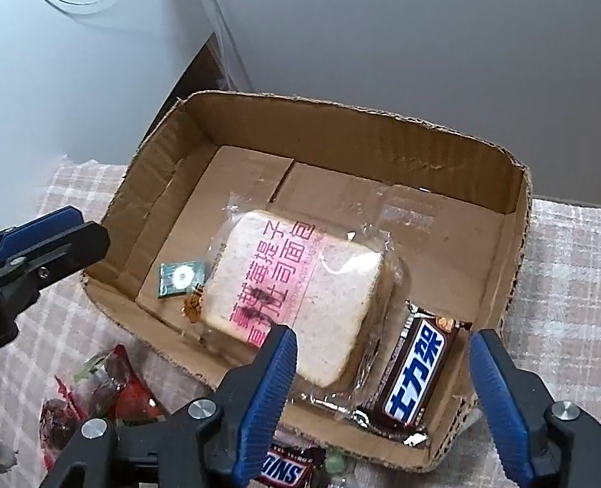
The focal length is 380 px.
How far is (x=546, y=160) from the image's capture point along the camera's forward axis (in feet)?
2.333

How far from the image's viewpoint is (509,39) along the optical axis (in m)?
0.492

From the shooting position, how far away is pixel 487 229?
0.716ft

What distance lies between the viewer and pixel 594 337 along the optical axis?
0.174 meters

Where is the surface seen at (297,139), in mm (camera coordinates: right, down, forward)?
(-4, -74, 268)

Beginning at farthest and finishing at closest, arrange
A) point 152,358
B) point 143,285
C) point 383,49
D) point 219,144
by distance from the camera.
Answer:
1. point 383,49
2. point 219,144
3. point 143,285
4. point 152,358

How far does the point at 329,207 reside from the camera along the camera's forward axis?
0.264m

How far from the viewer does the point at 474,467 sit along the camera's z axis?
0.172 meters

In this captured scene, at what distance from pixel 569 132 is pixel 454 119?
0.248 meters

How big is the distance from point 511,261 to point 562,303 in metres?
0.068

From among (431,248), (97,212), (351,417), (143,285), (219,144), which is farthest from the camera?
(97,212)

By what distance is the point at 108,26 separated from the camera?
46.6 centimetres

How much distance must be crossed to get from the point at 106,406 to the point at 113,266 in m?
0.103

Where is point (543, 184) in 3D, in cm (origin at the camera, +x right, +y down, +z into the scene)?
(58.2, -14.7, 78.5)

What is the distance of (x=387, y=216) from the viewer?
244mm

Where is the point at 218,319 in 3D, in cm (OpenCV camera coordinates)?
(-4.9, 4.3, 21.8)

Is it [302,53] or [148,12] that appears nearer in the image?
[148,12]

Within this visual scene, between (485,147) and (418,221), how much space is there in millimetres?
68

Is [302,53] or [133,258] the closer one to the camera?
[133,258]

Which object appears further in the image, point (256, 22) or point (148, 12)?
point (256, 22)

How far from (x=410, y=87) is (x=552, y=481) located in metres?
0.735

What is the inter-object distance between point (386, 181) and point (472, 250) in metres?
0.076

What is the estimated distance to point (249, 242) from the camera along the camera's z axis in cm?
22.3
